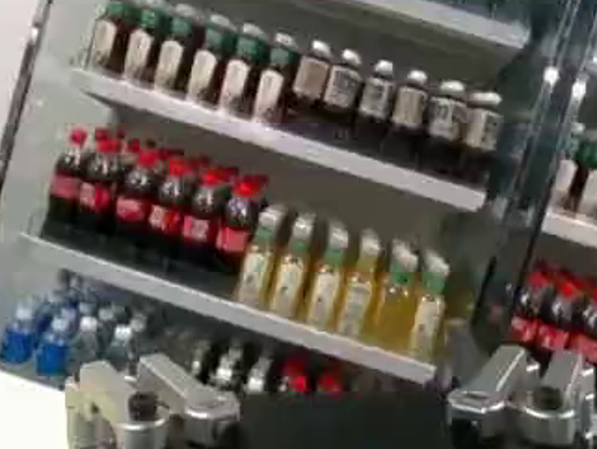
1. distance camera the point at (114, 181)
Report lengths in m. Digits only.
1.29
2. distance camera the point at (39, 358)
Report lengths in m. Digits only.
1.28
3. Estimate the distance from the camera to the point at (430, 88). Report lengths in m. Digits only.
1.25
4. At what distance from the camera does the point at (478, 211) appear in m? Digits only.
1.25
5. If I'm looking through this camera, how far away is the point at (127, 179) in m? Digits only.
1.28
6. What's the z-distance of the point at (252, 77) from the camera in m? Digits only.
1.27
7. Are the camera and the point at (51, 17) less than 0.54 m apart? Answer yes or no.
no
